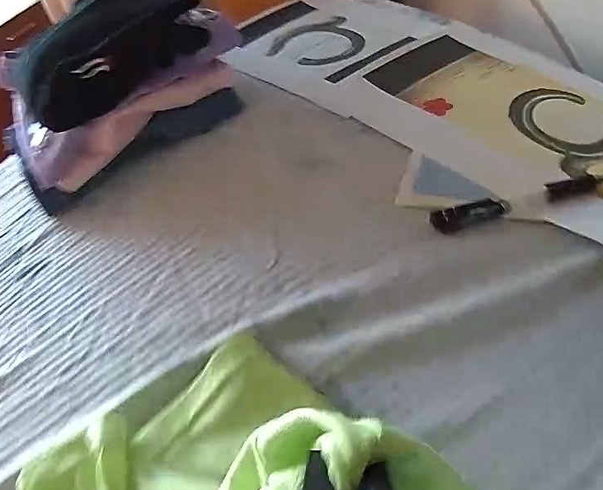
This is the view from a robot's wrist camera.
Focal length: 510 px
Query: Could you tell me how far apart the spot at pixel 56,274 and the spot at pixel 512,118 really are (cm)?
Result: Looks like 40.3 cm.
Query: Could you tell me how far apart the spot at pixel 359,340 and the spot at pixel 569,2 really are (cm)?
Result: Looks like 54.2 cm.
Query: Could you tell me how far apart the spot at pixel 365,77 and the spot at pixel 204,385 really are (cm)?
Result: Looks like 32.9 cm.
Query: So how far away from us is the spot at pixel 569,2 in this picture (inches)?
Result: Estimated at 21.0 in.
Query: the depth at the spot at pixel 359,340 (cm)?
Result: Estimated at 28.7 cm.
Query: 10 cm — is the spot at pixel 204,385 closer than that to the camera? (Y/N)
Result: N
